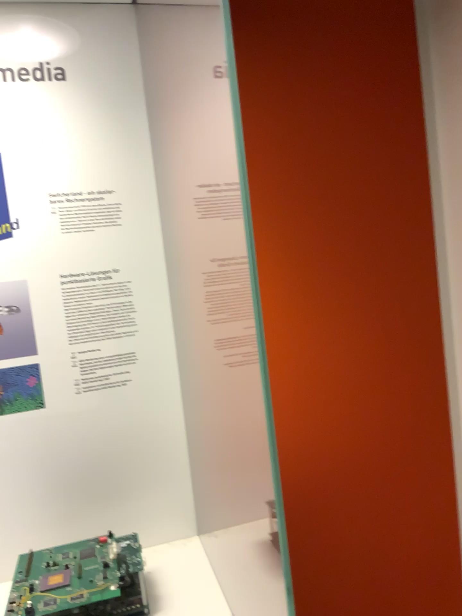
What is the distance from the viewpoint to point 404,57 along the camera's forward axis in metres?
1.21

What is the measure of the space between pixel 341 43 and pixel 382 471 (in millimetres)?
1009

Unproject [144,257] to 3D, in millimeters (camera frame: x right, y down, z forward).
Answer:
(-122, -62, 728)

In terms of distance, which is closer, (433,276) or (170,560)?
(170,560)

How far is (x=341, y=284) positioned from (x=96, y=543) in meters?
0.73

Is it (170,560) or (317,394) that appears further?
(317,394)

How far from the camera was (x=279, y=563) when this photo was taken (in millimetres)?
949

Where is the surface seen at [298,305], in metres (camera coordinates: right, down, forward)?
(0.15, 0.01, 1.15)

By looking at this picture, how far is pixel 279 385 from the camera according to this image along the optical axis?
1147mm

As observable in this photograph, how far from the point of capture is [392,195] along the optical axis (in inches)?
47.9

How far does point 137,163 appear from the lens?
76cm

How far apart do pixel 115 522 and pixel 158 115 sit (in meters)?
0.66

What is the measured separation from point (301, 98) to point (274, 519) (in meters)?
0.90

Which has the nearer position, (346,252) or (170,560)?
(170,560)

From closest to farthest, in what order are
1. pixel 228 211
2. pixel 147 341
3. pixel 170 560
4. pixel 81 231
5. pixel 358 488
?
pixel 81 231
pixel 228 211
pixel 147 341
pixel 170 560
pixel 358 488

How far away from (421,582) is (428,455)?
319 mm

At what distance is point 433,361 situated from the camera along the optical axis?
127cm

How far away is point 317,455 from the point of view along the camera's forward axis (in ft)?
3.89

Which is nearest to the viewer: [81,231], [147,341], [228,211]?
[81,231]

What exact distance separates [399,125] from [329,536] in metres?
0.99

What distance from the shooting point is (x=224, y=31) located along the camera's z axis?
0.63 m

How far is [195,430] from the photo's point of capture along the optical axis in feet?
2.63

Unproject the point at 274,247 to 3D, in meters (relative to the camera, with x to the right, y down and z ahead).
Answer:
(0.10, -0.12, 1.12)
